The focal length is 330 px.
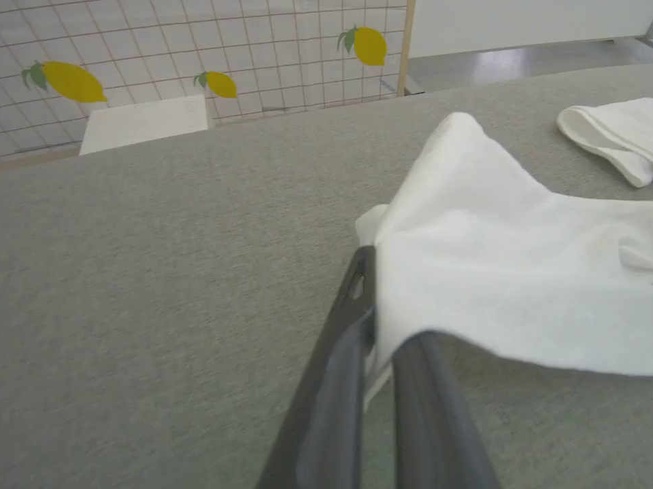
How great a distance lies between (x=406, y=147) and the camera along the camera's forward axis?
248 mm

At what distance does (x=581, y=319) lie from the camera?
0.149 m

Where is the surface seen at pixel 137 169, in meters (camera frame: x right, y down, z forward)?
(-0.133, -0.054, 0.249)

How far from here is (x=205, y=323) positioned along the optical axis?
0.169m

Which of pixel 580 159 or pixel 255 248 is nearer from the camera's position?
pixel 255 248

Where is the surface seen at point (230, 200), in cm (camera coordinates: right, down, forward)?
(-6.1, -2.9, 22.1)

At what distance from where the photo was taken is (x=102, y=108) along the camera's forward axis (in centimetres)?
69.5

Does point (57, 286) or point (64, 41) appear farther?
point (64, 41)

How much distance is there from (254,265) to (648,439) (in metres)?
0.202

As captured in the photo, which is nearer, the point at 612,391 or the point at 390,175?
the point at 612,391

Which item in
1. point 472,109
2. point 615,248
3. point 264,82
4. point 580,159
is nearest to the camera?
point 615,248

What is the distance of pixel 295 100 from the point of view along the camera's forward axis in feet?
2.581

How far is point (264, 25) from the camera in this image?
2.123 feet

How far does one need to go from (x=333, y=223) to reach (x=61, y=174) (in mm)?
203

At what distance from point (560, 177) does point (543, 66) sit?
118.2 centimetres

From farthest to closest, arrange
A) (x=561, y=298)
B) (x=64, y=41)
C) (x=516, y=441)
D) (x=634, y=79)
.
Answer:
(x=64, y=41) → (x=634, y=79) → (x=561, y=298) → (x=516, y=441)

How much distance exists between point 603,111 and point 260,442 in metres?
0.337

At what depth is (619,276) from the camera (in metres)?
0.169

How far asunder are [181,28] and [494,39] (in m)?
0.908

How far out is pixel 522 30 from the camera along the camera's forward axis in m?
0.970

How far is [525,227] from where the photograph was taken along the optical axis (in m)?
0.178

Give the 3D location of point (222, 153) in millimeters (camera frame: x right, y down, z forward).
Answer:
(-77, -69, 258)

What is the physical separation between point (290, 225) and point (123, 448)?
0.127 metres
